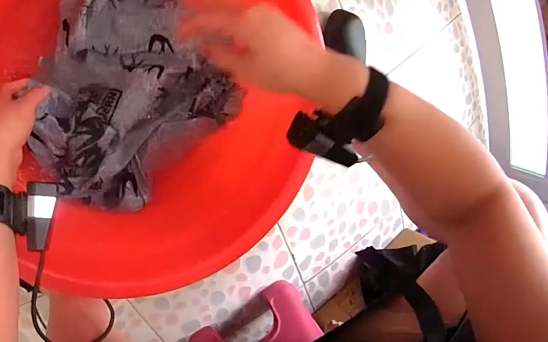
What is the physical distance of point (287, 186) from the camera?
45.5 cm

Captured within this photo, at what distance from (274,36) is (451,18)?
2.630ft

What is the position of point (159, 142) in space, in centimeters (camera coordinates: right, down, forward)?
(-15.5, -3.8, 47.4)

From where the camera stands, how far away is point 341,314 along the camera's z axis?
75.8 centimetres

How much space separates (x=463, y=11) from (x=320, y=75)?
85.2 centimetres

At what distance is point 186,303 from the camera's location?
0.63m

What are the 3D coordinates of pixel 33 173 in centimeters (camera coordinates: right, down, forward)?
(-30.6, 1.0, 39.5)

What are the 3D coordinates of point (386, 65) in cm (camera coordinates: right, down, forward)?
(25.0, -21.0, 72.9)

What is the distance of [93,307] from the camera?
0.37 metres

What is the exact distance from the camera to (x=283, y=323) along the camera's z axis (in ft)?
2.08

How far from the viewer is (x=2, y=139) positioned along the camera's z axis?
27.4cm

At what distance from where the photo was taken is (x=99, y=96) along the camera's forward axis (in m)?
0.42

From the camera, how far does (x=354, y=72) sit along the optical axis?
11.13 inches

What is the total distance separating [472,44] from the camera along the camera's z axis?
900 millimetres
